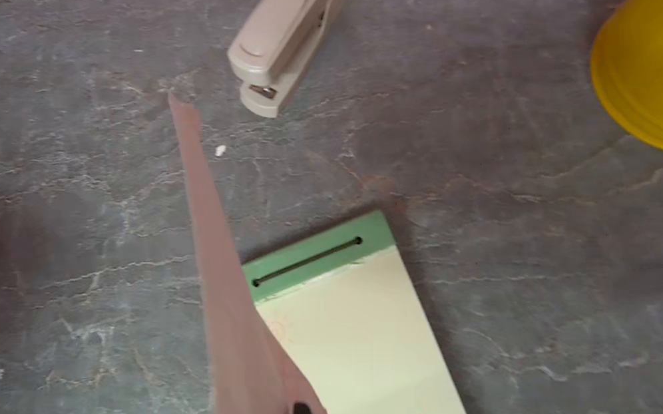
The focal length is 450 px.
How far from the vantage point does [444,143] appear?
0.882 feet

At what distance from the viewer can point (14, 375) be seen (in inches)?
9.96

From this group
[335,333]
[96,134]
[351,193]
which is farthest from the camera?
[96,134]

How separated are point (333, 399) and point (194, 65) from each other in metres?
0.212

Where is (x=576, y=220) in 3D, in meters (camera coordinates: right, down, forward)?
(0.127, 0.006, 0.254)

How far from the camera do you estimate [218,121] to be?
282mm

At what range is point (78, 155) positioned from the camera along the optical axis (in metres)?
0.284

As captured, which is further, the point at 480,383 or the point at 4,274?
the point at 4,274

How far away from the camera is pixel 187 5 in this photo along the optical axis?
30.5cm

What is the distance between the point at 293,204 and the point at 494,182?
0.373 feet

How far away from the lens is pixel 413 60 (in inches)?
11.11

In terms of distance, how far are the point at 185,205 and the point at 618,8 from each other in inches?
11.09

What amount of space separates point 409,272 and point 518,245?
0.059 meters

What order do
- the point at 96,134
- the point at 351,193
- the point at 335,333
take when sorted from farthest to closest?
the point at 96,134, the point at 351,193, the point at 335,333

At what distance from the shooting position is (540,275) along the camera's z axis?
0.249 m

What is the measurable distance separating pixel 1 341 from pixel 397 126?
271 millimetres

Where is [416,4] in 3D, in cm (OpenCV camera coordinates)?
(5.3, -12.3, 29.2)

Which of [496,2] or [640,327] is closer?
[640,327]

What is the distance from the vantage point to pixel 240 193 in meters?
0.271

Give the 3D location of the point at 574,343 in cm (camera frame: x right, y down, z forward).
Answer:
(11.8, 6.2, 24.1)

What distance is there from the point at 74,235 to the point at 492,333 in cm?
25.0

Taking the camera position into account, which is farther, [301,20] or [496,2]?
[496,2]

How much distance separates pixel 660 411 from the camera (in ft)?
0.762
